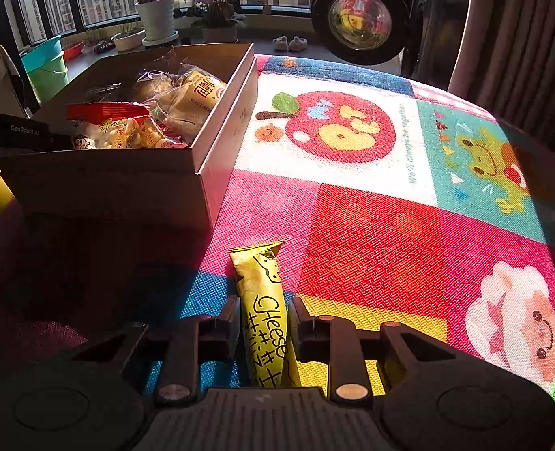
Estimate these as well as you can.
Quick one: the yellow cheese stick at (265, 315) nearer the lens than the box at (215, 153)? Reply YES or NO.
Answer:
YES.
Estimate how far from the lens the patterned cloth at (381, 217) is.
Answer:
~21.7 cm.
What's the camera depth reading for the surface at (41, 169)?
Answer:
~17.0 cm.
